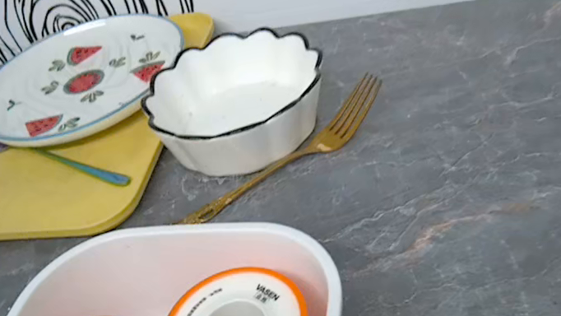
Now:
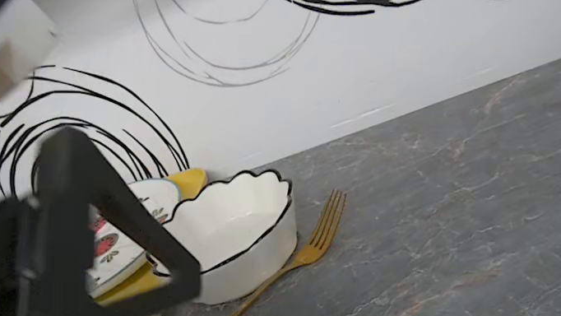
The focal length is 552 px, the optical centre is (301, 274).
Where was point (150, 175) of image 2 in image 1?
[147, 10]
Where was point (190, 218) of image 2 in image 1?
[194, 71]
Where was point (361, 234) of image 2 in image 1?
[389, 130]
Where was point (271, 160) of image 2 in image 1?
[293, 23]
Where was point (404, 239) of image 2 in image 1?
[438, 146]
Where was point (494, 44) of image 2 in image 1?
out of view
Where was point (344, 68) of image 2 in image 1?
out of view
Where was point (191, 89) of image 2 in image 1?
out of view
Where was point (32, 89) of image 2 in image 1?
out of view
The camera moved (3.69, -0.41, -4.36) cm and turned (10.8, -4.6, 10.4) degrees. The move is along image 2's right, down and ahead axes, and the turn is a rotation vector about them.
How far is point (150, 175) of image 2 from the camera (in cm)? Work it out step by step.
Match in image 1: (147, 10)
Lens distortion: small, but non-square pixels can throw off triangulation
Depth ≈ 69.2 cm
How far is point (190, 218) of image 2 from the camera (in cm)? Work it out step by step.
Match in image 1: (194, 71)
Lens distortion: small, but non-square pixels can throw off triangulation
Depth ≈ 53.0 cm
